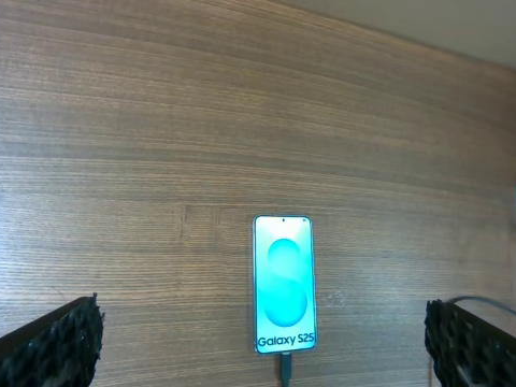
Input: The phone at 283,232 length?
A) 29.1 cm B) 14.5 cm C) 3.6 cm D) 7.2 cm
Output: B
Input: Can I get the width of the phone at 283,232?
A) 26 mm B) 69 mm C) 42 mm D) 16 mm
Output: B
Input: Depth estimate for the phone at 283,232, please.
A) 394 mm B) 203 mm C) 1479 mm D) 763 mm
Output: A
